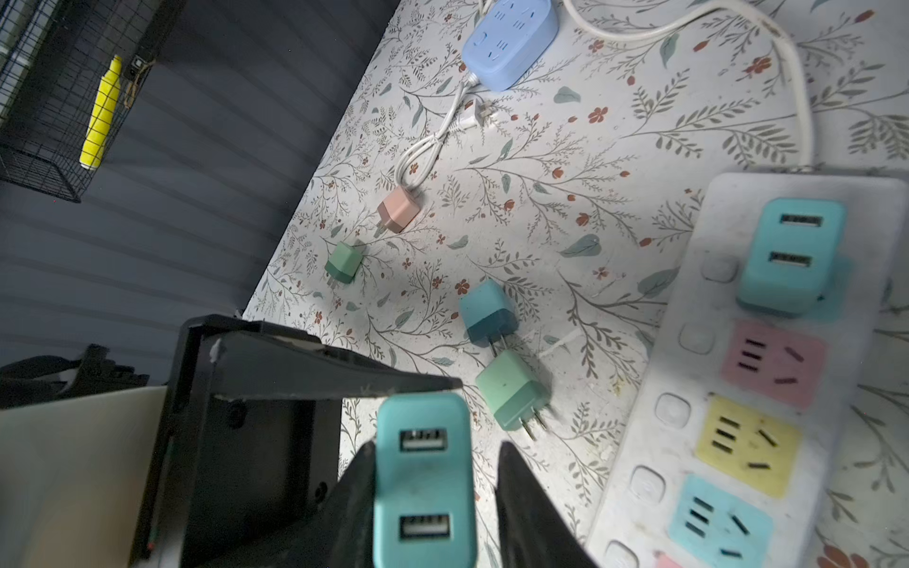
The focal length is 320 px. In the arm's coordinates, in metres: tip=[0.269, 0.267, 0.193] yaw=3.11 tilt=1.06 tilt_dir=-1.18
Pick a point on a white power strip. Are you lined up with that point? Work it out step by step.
White power strip: at (737, 393)
Spot straight below the gripper: (434, 458)
Offset right in the image: about 0.089 m
Offset up in the image: about 0.024 m
Image right, in the arm's axes = (cos(yaw), sin(yaw)) = (cos(3.11), sin(3.11)) = (-1.000, 0.032)
Image up, in the arm's axes = (-sin(yaw), cos(yaw)) = (-0.032, -1.000)
Move = offset right * image right + offset up * image up = 0.089 * (-1.000, 0.032) + 0.024 * (-0.032, -1.000) = (-0.090, -0.021) m
Target = tip + move = (0.269, 0.267) + (-0.090, -0.021) = (0.179, 0.246) m
Distance to move = sqrt((-0.090)^2 + (-0.021)^2) = 0.092 m
Lined up (within 0.02 m)? 0.092 >= 0.02, so no
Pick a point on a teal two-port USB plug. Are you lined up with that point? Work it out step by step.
Teal two-port USB plug: at (423, 482)
Spot straight below the gripper: (434, 458)
Offset right in the image: about 0.007 m, ignoring height (the point only appears left of the landing spot because of the viewpoint)
Offset up in the image: about -0.005 m
Image right, in the arm's axes = (cos(yaw), sin(yaw)) = (cos(3.11), sin(3.11)) = (-1.000, 0.032)
Image up, in the arm's axes = (-sin(yaw), cos(yaw)) = (-0.032, -1.000)
Move = offset right * image right + offset up * image up = 0.007 * (-1.000, 0.032) + (-0.005) * (-0.032, -1.000) = (-0.007, 0.005) m
Target = tip + move = (0.269, 0.267) + (-0.007, 0.005) = (0.262, 0.272) m
Distance to move = sqrt((-0.007)^2 + 0.005^2) = 0.009 m
Lined up (within 0.02 m)? 0.009 < 0.02, so yes
